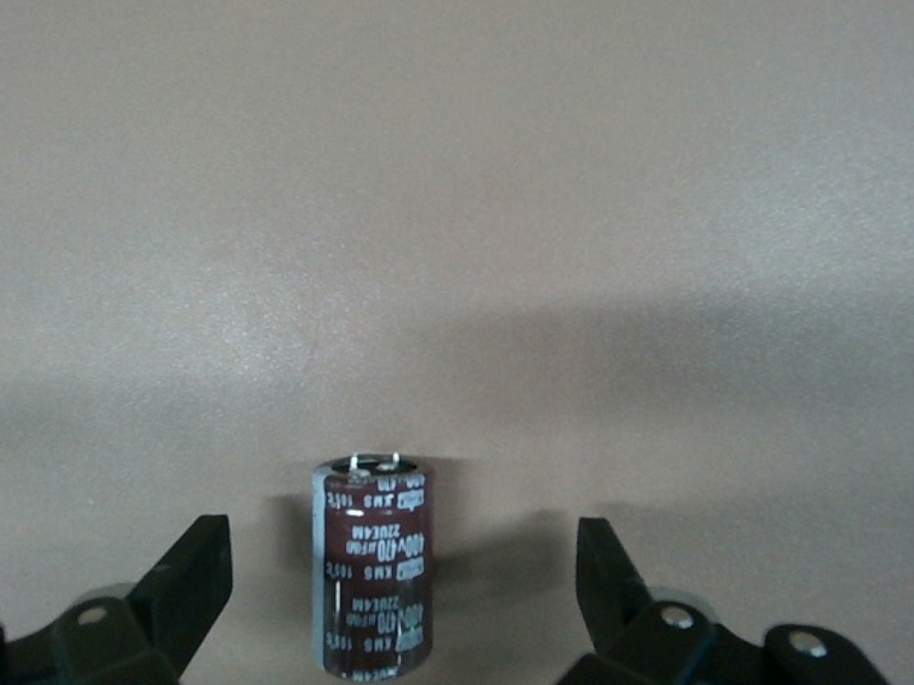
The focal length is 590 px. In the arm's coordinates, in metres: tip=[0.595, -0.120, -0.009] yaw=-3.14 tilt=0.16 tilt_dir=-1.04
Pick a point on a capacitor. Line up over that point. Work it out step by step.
Capacitor: at (372, 498)
Going straight down, the gripper lands at: (403, 549)
Error right in the picture ≈ -0.001 m
Error up in the picture ≈ 0.022 m
Picture right, in the arm's axes = (cos(yaw), sin(yaw)) = (cos(-3.14), sin(-3.14)) = (-1.000, -0.002)
Picture up, in the arm's axes = (-sin(yaw), cos(yaw)) = (0.002, -1.000)
Move = error right × picture right + error up × picture up = -0.001 × (-1.000, -0.002) + 0.022 × (0.002, -1.000) = (0.001, -0.022) m
Goal = tip + move = (0.595, -0.120) + (0.001, -0.022) = (0.596, -0.142) m
Length of the move = √(0.001² + (-0.022)²) = 0.022 m
Lined up to begin with (within 0.02 m)? 0.022 ≥ 0.02, so no
